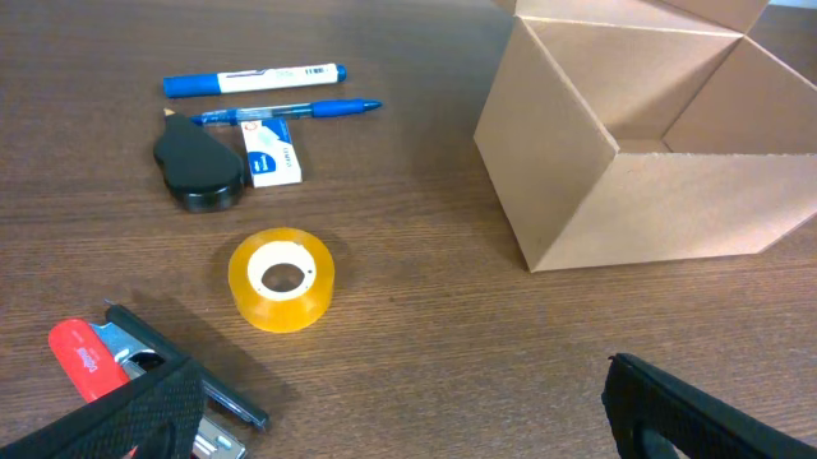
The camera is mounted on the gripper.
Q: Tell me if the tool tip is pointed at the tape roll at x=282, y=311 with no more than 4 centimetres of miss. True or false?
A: False.
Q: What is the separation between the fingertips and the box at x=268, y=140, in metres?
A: About 0.225 metres.
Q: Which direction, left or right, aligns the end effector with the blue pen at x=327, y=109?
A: Left.
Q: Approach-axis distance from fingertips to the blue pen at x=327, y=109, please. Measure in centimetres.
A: About 25.7 centimetres.
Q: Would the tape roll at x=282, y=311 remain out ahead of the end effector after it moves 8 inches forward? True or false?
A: False.
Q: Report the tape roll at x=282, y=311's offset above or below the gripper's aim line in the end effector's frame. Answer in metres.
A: Down 0.056 metres.
